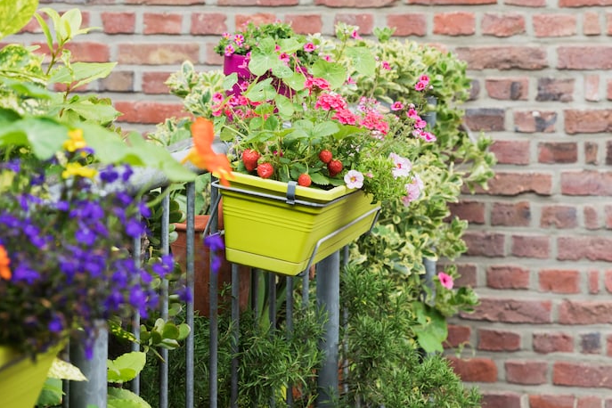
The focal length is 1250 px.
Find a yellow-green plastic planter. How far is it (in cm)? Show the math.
Location: (290, 222)
Edge pixels: (224, 225), (378, 215)
Apparent size = sqrt((378 - 224)^2 + (225 - 215)^2) = 154 px
Real size: about 23.4 cm
Depth = focal length * real size / apparent size = 1250 * 23.4 / 154 = 189.9 cm
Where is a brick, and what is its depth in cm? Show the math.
Location: (511, 311)
Edge pixels: (462, 314), (550, 311)
Apparent size = sqrt((550 - 462)^2 + (314 - 311)^2) = 88 px
Real size: about 21.7 cm
Depth = focal length * real size / apparent size = 1250 * 21.7 / 88 = 308.2 cm
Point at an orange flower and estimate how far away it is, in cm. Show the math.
Location: (207, 151)
Edge pixels: (193, 122), (224, 184)
Apparent size = sqrt((224 - 193)^2 + (184 - 122)^2) = 69 px
Real size: about 7.6 cm
Depth = focal length * real size / apparent size = 1250 * 7.6 / 69 = 137.7 cm
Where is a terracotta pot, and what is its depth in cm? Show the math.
Location: (206, 270)
Edge pixels: (178, 224), (241, 309)
Apparent size = sqrt((241 - 178)^2 + (309 - 224)^2) = 106 px
Real size: about 18.9 cm
Depth = focal length * real size / apparent size = 1250 * 18.9 / 106 = 222.9 cm
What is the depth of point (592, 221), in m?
3.05
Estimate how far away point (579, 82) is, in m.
3.02
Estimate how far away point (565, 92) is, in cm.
302.0
